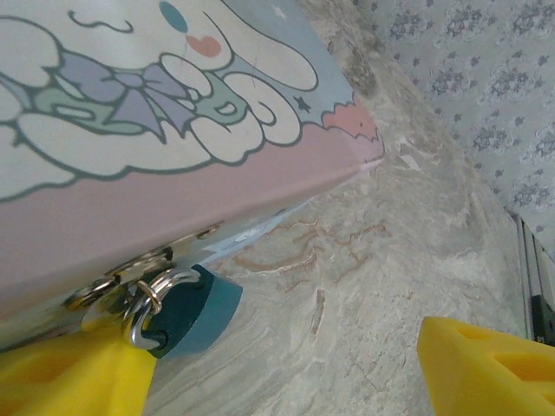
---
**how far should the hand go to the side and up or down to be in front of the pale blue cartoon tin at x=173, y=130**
The move is 2.0 cm to the left and 5.8 cm up.

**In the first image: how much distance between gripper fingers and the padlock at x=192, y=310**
About 2.5 cm straight-line.

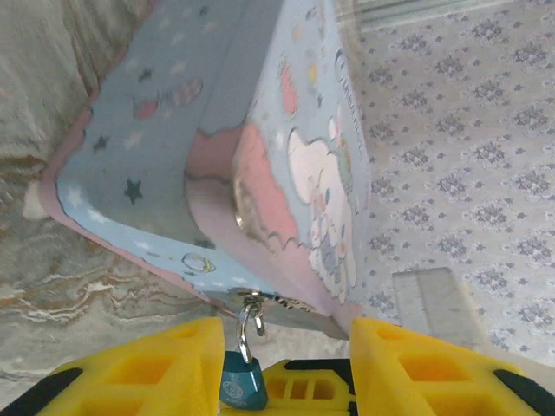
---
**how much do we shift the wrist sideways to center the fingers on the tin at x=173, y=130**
Should be 3.0 cm to the left.

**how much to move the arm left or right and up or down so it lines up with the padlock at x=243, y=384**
1.5 cm to the left and 4.8 cm down should do it.

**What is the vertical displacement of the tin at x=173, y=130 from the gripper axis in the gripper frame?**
5.0 cm up relative to the gripper axis.

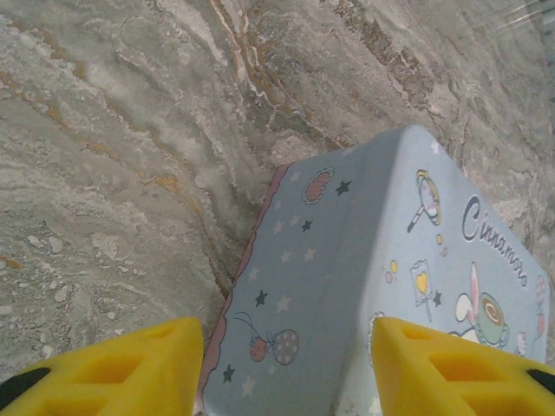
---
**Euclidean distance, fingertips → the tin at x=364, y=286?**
I estimate 2.8 cm.

